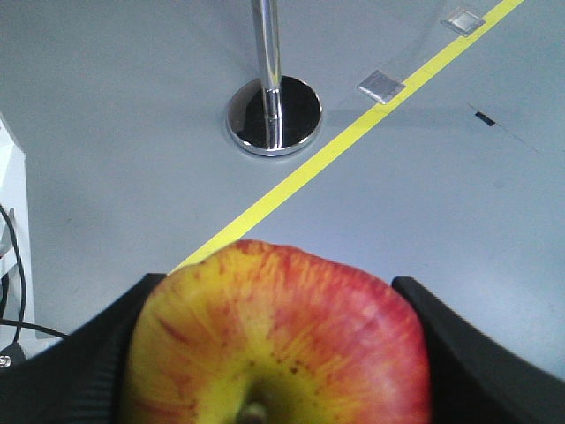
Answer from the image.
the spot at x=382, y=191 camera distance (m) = 1.28
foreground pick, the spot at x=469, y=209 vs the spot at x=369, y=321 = spot at x=369, y=321
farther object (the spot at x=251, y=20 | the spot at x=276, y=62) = spot at x=251, y=20
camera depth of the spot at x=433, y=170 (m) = 1.31
